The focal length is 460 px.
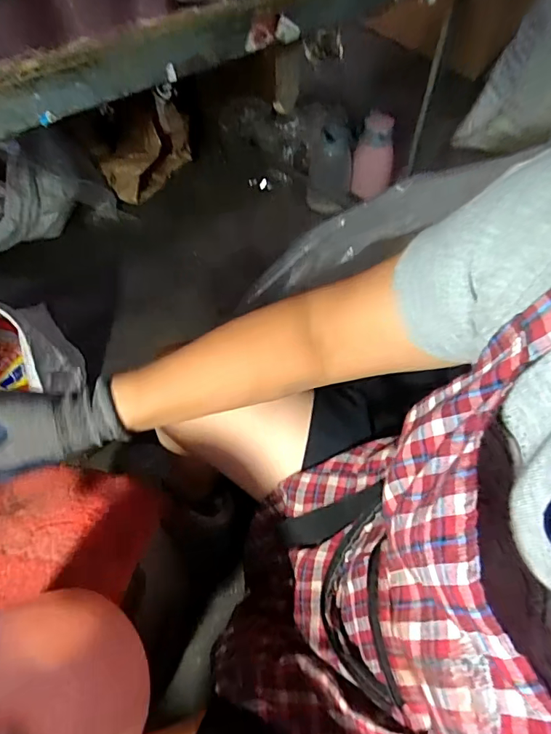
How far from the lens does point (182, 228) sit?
156.9 centimetres

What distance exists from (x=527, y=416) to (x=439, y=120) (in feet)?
5.704

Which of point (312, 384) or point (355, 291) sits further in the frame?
point (312, 384)

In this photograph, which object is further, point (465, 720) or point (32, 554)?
point (32, 554)

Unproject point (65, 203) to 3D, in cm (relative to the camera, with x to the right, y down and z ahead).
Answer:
(-61.6, -48.1, 135.6)

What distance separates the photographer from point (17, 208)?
1.296 metres

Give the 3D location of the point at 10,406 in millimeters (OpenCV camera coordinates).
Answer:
(-205, 31, 357)

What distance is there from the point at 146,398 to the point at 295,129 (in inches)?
56.25

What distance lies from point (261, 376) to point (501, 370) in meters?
0.206

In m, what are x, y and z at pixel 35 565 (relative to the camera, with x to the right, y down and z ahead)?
(-0.240, 0.199, 0.462)

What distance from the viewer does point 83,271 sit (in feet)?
4.604

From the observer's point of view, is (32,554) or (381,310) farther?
(32,554)

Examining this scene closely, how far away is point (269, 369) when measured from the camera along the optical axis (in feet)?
1.313

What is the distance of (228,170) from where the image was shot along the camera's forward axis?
5.343 ft

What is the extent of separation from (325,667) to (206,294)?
104.5cm

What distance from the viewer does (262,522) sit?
0.549 metres

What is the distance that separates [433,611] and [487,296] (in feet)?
0.585

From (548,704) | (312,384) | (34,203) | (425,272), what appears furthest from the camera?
(34,203)

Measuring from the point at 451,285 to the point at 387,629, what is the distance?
255mm

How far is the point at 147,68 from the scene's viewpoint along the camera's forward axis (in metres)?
0.557

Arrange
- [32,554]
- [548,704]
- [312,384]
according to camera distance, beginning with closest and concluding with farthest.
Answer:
1. [548,704]
2. [312,384]
3. [32,554]

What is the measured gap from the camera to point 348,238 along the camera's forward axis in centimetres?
68.5

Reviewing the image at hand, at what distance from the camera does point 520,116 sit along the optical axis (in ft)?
5.133
